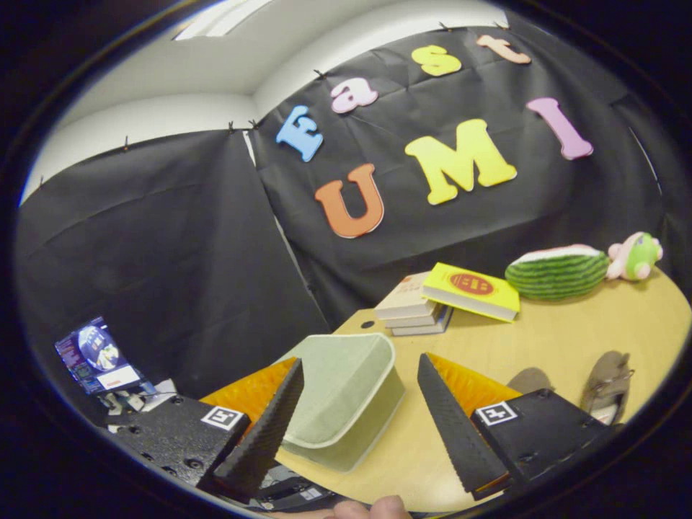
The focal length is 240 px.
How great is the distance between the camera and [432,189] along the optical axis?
32.48 inches

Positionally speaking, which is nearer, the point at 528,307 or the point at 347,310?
the point at 528,307

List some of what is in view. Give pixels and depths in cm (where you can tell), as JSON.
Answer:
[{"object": "pale green storage box", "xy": [347, 393]}, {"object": "watermelon plush", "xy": [556, 272], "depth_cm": 39.6}, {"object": "wooden table", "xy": [574, 331]}]

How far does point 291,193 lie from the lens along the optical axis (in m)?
1.231

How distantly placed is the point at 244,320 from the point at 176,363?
1.441 ft

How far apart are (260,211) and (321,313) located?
74.2 cm

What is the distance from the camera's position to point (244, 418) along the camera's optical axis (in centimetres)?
6.4

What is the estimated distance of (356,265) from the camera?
1093 mm

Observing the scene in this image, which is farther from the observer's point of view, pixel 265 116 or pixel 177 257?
pixel 265 116

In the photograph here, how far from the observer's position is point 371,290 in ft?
3.545

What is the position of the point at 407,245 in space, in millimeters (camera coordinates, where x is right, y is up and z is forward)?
(248, 66, 931)

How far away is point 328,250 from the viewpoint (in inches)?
45.89

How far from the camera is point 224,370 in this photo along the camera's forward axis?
2.870 ft

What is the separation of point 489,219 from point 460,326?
462 millimetres

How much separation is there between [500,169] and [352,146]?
649mm

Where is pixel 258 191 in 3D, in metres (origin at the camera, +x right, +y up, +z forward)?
(-0.522, 0.465, 1.289)

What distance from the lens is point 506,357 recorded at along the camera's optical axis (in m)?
0.356

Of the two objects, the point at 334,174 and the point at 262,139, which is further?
the point at 262,139
